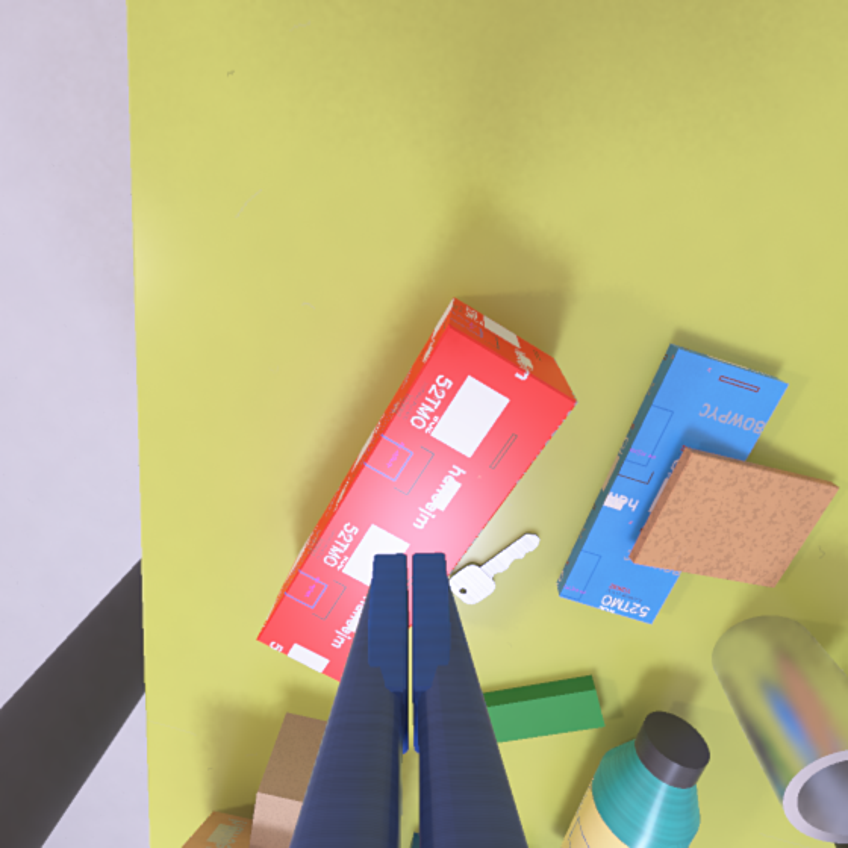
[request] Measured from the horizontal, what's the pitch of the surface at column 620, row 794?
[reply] 65 deg.
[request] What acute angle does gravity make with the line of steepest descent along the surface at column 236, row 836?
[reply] 42 deg.
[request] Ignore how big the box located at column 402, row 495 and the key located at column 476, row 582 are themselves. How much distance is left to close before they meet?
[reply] 2.0 cm.
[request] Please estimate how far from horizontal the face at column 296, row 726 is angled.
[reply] 90 deg.
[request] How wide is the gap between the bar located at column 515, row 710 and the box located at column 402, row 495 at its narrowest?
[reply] 7.0 cm.
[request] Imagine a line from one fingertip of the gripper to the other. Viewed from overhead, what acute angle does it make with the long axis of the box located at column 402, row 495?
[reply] 59 deg.
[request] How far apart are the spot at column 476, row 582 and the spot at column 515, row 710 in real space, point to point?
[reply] 7.5 cm.
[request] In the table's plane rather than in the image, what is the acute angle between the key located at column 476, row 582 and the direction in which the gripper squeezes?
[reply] 43 deg.
